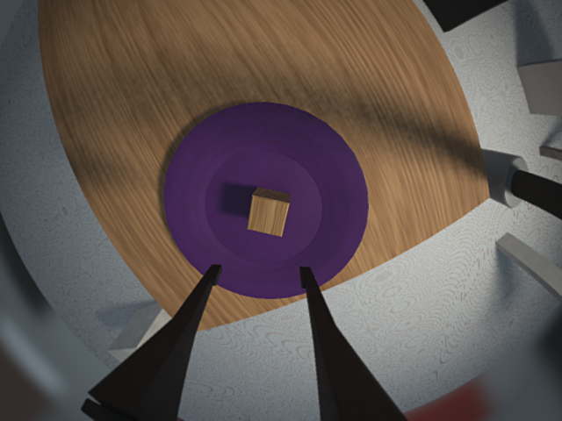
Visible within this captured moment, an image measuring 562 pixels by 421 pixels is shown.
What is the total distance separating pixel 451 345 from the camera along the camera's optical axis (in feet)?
5.037

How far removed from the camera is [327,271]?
11.14 inches

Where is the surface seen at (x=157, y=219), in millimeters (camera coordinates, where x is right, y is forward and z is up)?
(-184, 293, -14)

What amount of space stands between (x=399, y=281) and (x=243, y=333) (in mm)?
1207

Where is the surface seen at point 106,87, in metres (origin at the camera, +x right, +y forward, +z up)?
(-0.270, 0.228, 0.191)

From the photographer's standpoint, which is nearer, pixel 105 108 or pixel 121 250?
pixel 105 108

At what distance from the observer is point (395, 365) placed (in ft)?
5.339

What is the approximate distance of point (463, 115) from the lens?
0.211 m

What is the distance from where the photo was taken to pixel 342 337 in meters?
0.071

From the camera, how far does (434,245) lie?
3.837 feet

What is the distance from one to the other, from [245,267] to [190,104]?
0.749 ft

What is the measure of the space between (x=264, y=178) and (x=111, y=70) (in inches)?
11.92

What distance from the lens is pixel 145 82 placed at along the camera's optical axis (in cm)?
22.7

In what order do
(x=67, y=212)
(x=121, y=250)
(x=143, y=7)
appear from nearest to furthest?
(x=143, y=7)
(x=121, y=250)
(x=67, y=212)

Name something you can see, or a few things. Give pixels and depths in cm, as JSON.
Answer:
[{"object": "plate", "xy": [272, 162], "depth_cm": 25.2}, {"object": "cube", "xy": [268, 211], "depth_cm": 23.0}]

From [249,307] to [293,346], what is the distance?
153.5 cm

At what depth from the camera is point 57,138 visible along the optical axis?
1.084 m

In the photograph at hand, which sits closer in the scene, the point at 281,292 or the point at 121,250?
the point at 281,292
